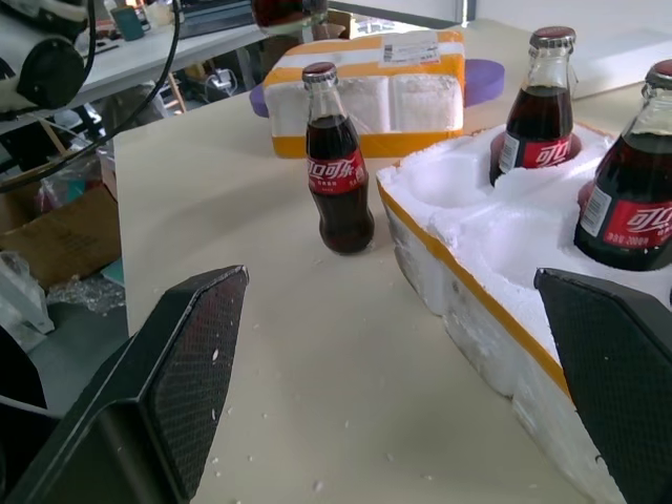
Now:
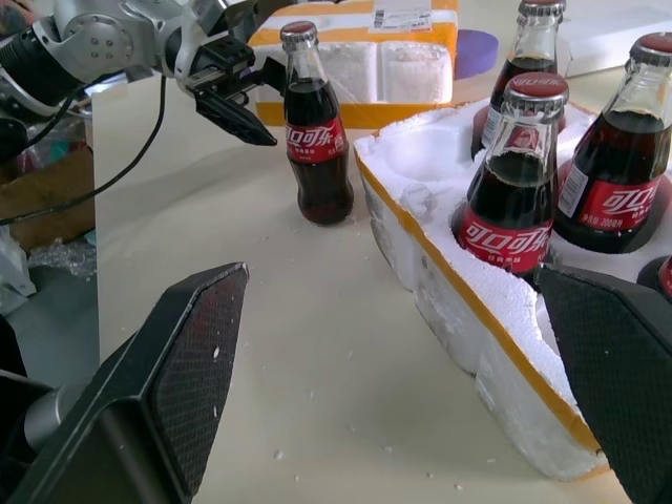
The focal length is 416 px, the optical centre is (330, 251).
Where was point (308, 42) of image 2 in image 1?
[328, 81]
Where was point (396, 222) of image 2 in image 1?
[423, 248]
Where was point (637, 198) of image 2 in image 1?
[662, 216]
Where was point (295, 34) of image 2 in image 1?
[317, 74]
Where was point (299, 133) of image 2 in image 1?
[322, 167]
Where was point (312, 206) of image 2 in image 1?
[334, 236]
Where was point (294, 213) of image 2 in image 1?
[317, 244]
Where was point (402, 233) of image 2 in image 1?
[430, 259]
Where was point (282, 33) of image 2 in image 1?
[304, 74]
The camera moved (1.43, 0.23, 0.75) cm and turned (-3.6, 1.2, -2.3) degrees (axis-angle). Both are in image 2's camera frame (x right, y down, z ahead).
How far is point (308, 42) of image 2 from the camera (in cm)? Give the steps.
Same point in image 1: (328, 81)
Lens distortion: small
Corrected for the turn = (328, 81) rotated by (3.6, -1.2, 2.3) degrees = (327, 50)
Parallax in x = 327 - 308 = 19 px
Pixels from centre = 327 - 330 = -3 px
Depth = (focal length × move right - pixels from centre × move ahead) / parallax = (416 × 1.43 - (-3) × 0.75) / 19 = (594.88 - (-2.25)) / 19 = 597.13 / 19 = 31.4 cm
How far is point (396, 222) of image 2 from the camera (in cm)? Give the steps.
Same point in image 1: (423, 248)
Lens distortion: small
Corrected for the turn = (423, 248) rotated by (3.6, -1.2, 2.3) degrees = (415, 225)
Parallax in x = 415 - 396 = 19 px
Pixels from centre = 415 - 330 = 85 px
Depth = (focal length × move right - pixels from centre × move ahead) / parallax = (416 × 1.43 - 85 × 0.75) / 19 = (594.88 - 63.75) / 19 = 531.13 / 19 = 28.0 cm
